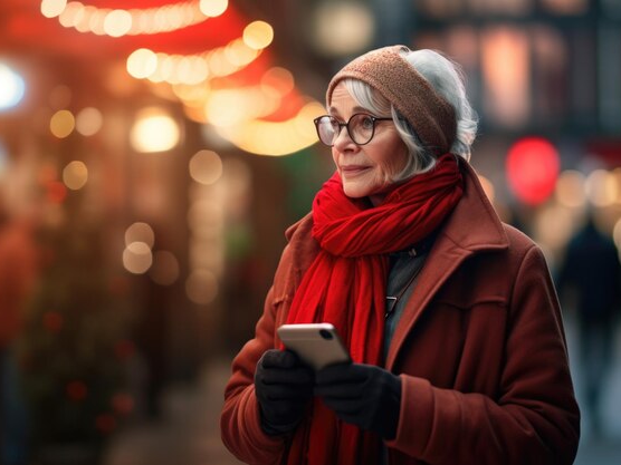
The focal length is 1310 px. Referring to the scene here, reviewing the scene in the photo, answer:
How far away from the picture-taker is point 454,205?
3210 mm

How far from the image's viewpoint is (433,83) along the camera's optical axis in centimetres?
318

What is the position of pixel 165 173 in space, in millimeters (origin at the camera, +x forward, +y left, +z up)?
(14513, 1597, 654)

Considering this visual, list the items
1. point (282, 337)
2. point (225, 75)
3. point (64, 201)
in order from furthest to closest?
point (225, 75) > point (64, 201) > point (282, 337)

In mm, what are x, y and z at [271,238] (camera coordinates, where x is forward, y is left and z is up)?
(21271, 624, -90)

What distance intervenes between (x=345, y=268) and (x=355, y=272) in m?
0.03

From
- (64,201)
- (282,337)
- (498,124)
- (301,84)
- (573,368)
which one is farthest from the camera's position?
(498,124)

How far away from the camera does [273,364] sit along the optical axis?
2940mm

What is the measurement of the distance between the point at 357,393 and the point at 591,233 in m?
9.83

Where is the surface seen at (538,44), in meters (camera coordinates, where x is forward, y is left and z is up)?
(44.01, -7.66, 6.33)

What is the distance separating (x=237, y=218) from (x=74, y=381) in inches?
491

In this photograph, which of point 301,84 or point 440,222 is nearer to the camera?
point 440,222

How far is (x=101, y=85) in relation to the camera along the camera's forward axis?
11374 millimetres

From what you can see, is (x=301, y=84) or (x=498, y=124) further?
(x=498, y=124)

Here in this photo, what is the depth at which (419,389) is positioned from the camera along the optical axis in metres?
2.90

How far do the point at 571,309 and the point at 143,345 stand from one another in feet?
62.7

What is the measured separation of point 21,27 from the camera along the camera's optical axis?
9.12 metres

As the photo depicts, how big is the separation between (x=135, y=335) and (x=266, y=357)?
378 inches

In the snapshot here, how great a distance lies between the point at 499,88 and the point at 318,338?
42.4 metres

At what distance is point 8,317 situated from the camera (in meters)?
9.18

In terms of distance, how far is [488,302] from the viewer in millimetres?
3048

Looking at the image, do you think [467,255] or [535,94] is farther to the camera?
[535,94]

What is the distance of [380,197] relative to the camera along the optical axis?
128 inches
